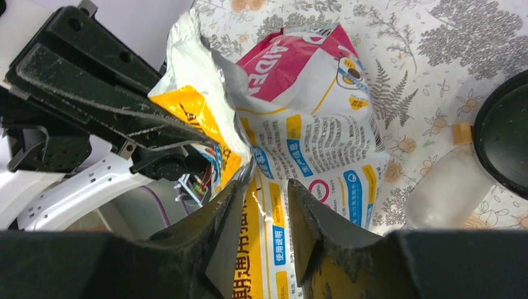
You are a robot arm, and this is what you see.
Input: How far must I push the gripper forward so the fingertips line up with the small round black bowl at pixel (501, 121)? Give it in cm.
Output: 11.4
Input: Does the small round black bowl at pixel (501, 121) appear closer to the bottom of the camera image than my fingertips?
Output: no
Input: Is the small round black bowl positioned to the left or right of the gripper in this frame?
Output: right
